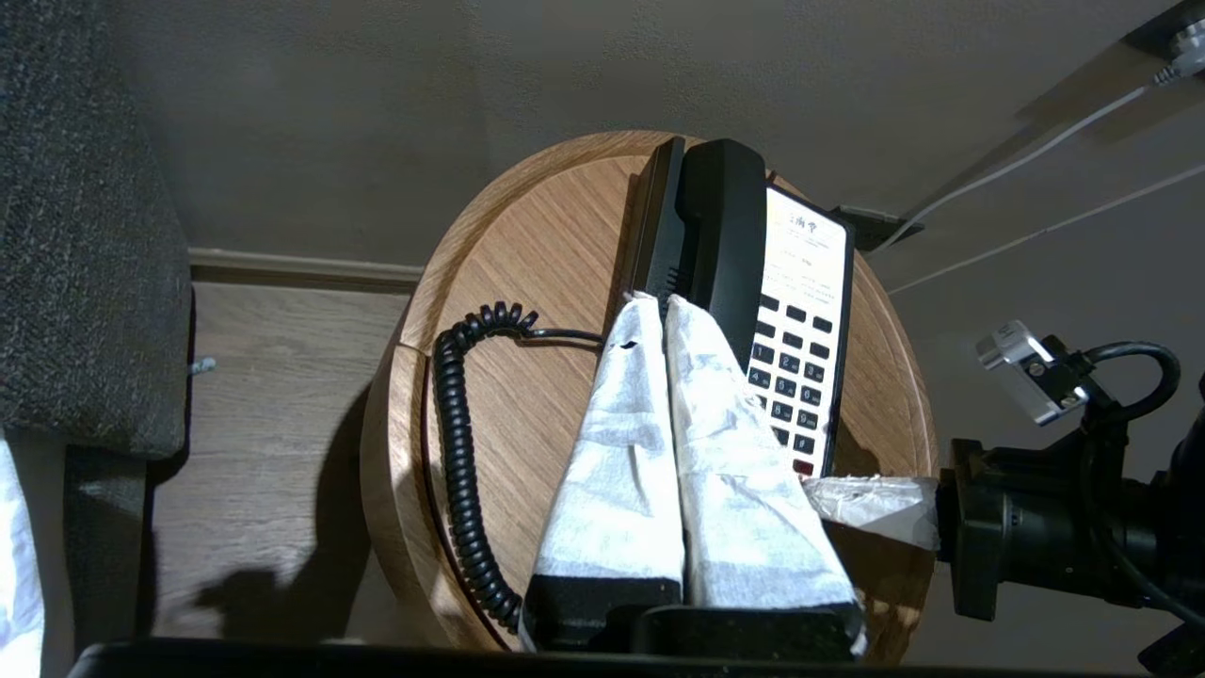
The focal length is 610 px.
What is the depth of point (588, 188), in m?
0.410
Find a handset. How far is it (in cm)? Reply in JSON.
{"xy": [721, 186], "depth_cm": 35.5}
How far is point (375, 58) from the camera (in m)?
0.448
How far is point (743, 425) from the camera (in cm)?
9.2
